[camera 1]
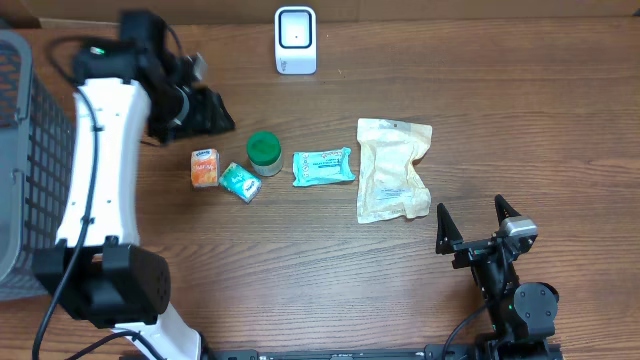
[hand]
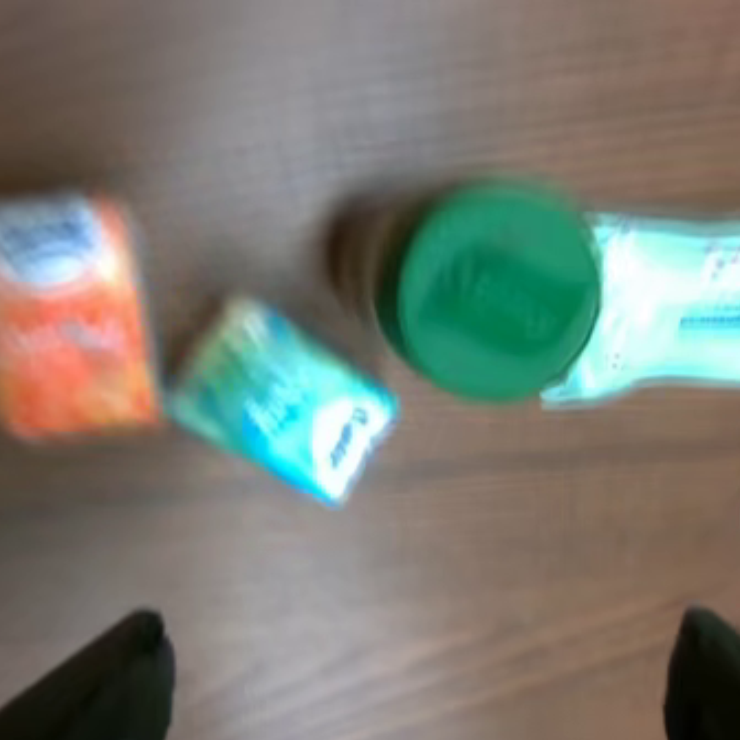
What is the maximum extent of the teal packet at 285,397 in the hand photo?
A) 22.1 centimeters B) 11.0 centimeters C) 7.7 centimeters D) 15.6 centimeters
C) 7.7 centimeters
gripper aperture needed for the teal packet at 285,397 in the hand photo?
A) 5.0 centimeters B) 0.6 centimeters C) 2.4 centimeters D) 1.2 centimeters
A) 5.0 centimeters
